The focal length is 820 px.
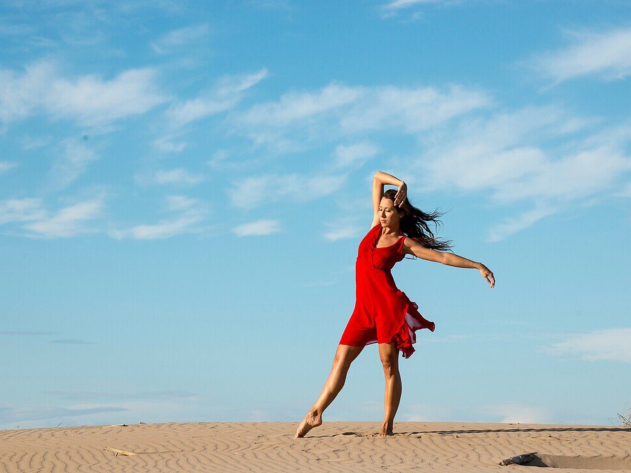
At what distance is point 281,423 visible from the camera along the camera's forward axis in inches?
454

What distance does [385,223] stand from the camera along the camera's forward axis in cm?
953

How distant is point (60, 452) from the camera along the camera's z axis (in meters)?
10.1

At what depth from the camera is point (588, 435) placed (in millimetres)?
10214

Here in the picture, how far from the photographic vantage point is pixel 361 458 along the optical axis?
8861 millimetres

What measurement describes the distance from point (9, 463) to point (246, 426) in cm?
311

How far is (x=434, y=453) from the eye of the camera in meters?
9.13

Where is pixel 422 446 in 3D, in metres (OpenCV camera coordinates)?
(1.22, 2.40, 9.38)

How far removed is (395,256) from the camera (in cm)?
943

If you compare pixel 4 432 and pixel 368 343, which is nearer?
pixel 368 343

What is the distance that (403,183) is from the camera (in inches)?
377

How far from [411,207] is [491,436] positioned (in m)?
2.98

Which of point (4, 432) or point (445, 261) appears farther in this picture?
point (4, 432)

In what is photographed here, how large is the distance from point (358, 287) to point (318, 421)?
1.65 m

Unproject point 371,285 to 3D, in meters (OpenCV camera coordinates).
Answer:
(0.64, 0.56, 9.37)

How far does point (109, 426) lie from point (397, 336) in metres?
5.09

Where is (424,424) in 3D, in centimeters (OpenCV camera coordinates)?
(149, 257, 1125)

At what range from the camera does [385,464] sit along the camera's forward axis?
8.56m

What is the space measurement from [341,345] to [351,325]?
0.84ft

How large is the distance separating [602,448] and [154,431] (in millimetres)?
5832
